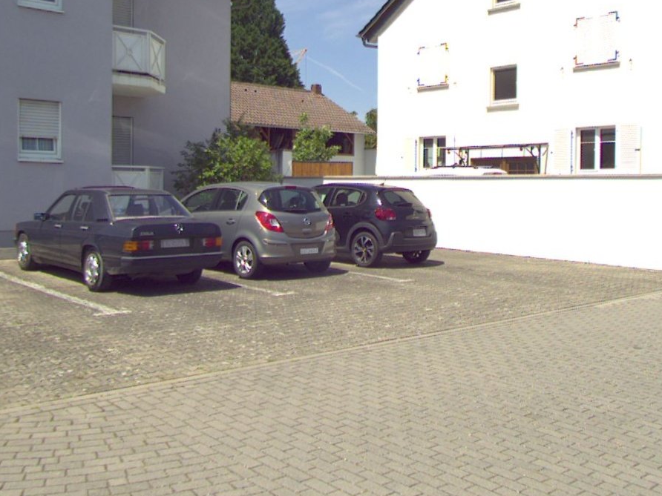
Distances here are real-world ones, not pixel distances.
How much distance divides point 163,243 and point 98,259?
1.01 m

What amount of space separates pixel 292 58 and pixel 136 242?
65978mm

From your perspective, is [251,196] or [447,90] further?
[447,90]

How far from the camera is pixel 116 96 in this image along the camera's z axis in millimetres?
17207

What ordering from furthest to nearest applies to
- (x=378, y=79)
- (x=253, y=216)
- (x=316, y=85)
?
(x=316, y=85) → (x=378, y=79) → (x=253, y=216)

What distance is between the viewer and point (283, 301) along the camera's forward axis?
9242 mm

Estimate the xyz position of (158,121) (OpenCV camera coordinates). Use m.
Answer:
(-4.26, -2.99, 17.97)

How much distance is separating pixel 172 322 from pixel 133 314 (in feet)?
2.37

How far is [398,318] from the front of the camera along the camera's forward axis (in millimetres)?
8303

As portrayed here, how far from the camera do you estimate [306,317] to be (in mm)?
8171

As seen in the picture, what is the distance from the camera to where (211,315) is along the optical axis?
8.23m

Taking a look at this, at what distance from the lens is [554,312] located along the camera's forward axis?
28.9 feet

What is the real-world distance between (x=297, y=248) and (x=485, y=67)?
13.1 m

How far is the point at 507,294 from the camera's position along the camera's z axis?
398 inches

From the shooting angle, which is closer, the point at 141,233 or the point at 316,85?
the point at 141,233

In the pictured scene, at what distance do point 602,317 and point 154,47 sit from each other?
11444 mm

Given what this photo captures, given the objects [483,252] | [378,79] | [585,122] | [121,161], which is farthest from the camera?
[378,79]

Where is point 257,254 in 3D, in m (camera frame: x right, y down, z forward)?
(-1.12, 0.09, 11.26)

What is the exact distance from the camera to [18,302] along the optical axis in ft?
29.3

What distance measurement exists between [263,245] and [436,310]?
11.1 feet

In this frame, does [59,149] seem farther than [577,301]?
Yes

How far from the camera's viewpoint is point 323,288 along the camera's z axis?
10.3 meters

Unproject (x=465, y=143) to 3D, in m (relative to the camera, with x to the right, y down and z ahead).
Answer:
(4.16, -3.14, 22.83)
